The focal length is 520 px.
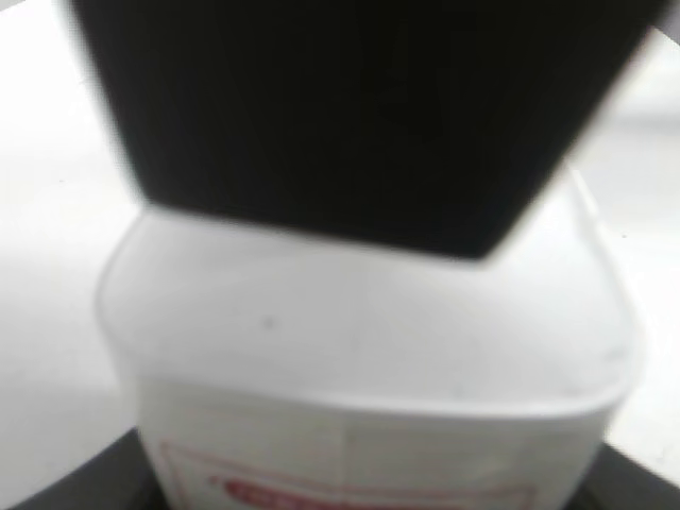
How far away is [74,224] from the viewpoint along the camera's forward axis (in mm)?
207

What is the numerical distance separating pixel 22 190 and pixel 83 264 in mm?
64

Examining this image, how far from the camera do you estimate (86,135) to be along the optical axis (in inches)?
10.47

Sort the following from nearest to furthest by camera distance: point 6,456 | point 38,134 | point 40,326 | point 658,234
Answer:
point 6,456 → point 40,326 → point 658,234 → point 38,134

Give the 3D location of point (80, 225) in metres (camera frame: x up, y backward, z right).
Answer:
(0.005, -0.206, -0.102)

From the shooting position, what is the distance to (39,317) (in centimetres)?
16.8

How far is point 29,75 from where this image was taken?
1.072 ft

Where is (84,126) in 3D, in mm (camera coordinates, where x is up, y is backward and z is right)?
(57, -273, -133)

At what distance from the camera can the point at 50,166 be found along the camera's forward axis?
0.241 meters

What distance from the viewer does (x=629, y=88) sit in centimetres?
32.2

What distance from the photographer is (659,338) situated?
165mm

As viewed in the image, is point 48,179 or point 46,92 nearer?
point 48,179

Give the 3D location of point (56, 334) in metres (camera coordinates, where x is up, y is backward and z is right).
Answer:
(-0.030, -0.162, -0.087)

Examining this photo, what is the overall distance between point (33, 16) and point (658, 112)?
459 millimetres

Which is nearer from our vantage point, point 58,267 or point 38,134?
point 58,267

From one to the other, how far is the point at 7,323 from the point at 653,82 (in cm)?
36.8

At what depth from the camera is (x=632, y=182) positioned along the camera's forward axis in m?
0.238

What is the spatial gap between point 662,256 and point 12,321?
0.743 ft

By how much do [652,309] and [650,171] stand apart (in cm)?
9.9

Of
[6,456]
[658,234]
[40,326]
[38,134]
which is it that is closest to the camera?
[6,456]

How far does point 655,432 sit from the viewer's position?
139mm

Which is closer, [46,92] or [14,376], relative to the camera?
[14,376]

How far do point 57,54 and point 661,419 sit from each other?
0.390m
